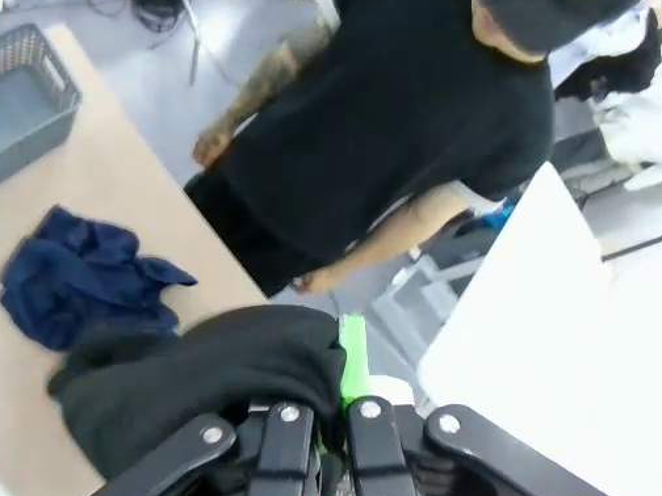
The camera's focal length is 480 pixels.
Would point (x=486, y=228) be farther from the viewpoint than point (x=523, y=492)? Return a boolean.

True

Give the depth of point (x=205, y=57) relative to the camera.

2.1 metres.

Say how far point (x=288, y=83) is from point (x=205, y=57).

1.4 metres.

distance camera point (x=163, y=152)

1.8 metres.

how much farther is point (x=410, y=372) compared to point (x=288, y=83)

1.2 metres.

What's the depth to point (x=53, y=424)?

0.6 metres.

